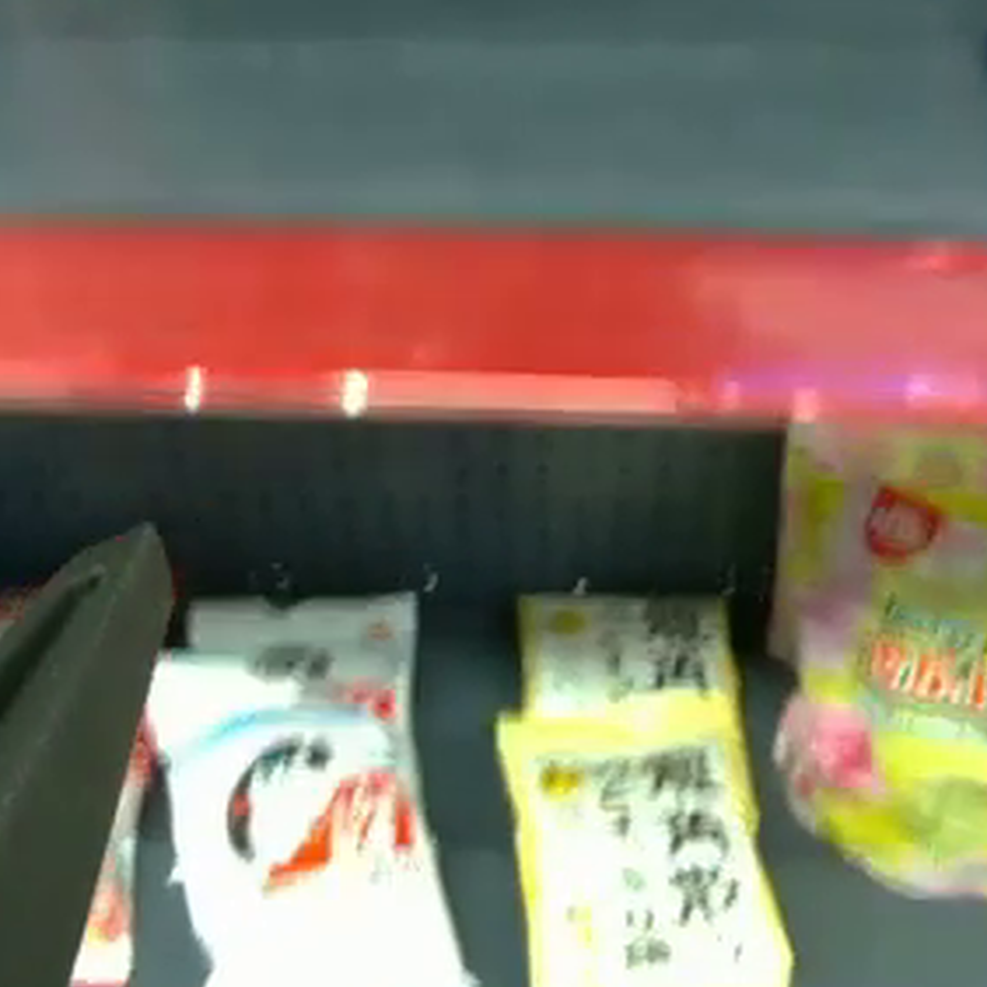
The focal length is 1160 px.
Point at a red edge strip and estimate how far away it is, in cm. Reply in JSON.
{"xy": [463, 309], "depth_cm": 23.8}
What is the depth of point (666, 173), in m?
0.24
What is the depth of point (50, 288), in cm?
24.1
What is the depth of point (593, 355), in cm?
24.0
